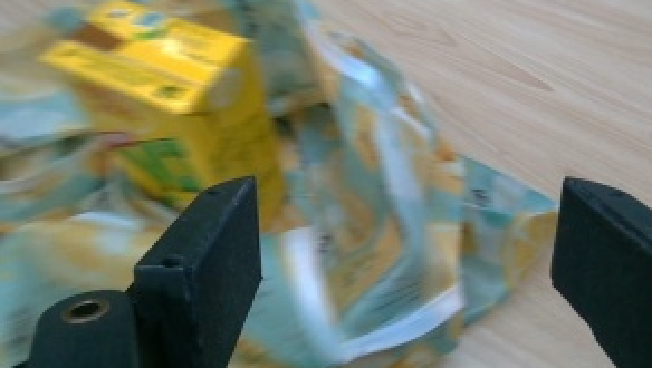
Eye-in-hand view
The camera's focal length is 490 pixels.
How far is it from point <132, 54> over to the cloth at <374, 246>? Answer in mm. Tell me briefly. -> From point <132, 54> to the cloth at <374, 246> it is 120 millimetres.
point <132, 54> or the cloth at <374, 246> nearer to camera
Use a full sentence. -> Between the cloth at <374, 246> and point <132, 54>, the nearer to the camera turns out to be point <132, 54>.
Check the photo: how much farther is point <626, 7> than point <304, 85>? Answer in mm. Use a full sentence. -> The additional distance from the camera to point <626, 7>, beyond point <304, 85>, is 66 millimetres.
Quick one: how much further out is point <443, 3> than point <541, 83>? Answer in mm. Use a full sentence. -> Point <443, 3> is farther from the camera than point <541, 83> by 53 millimetres.
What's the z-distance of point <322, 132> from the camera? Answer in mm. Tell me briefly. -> The distance between the lens and point <322, 132> is 274 millimetres.
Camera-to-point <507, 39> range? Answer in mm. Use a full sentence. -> From the viewpoint of this photo, point <507, 39> is 323 millimetres away.
